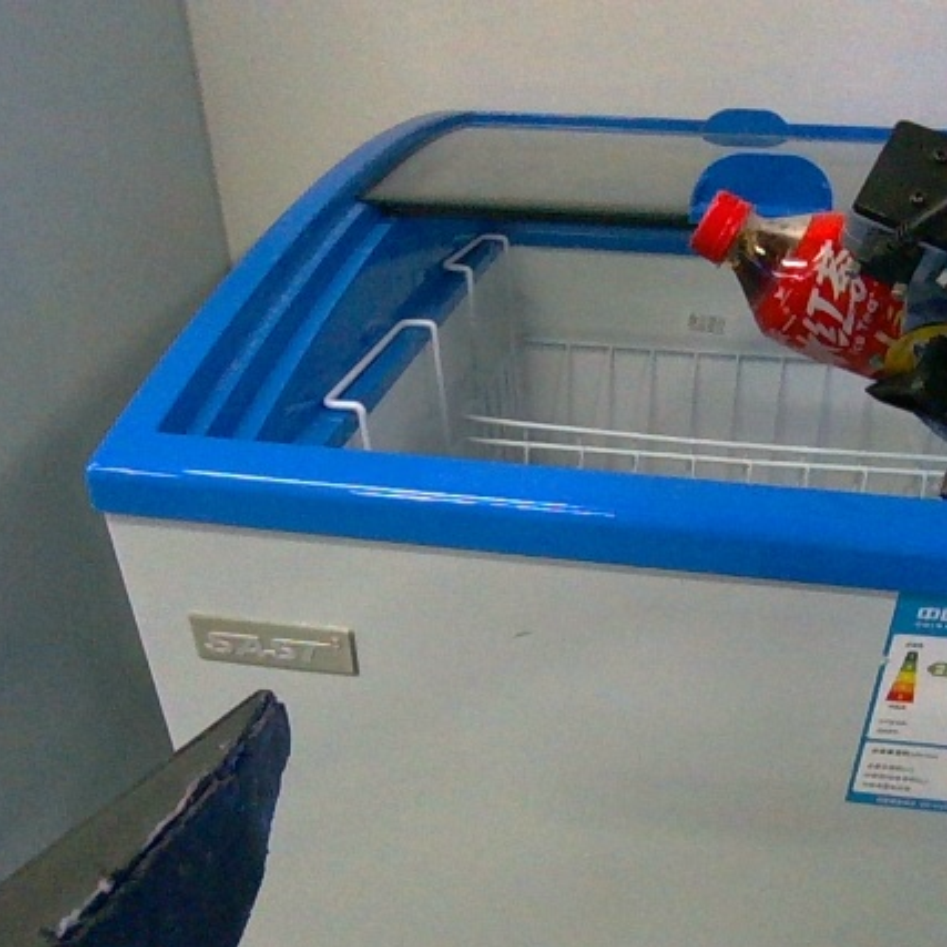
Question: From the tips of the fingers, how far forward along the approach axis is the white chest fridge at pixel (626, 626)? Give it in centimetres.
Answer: 19.8 cm

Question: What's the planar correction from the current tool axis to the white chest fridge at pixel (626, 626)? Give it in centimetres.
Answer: right: 1.7 cm, then down: 12.5 cm

